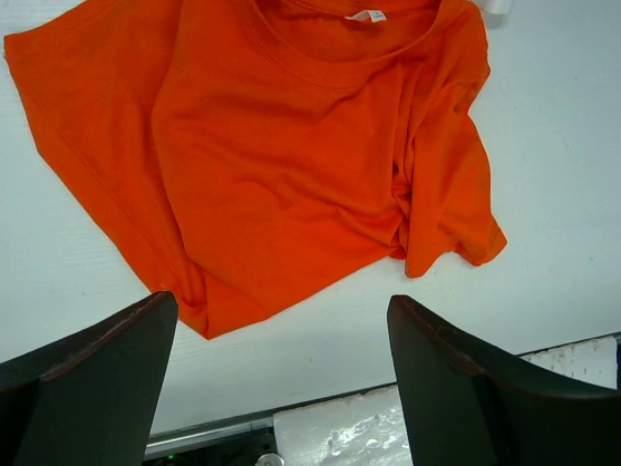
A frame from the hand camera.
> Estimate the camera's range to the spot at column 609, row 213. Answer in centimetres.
Approximately 49.2 centimetres.
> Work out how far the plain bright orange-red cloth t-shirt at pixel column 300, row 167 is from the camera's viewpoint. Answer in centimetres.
Somewhere near 37.2 centimetres.
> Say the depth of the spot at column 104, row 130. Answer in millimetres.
Approximately 348 millimetres.
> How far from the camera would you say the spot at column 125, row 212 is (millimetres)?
360 millimetres, roughly.
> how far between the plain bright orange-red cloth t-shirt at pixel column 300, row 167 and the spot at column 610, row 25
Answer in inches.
Best guess: 14.6 inches.
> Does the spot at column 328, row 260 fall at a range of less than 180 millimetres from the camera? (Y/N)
N
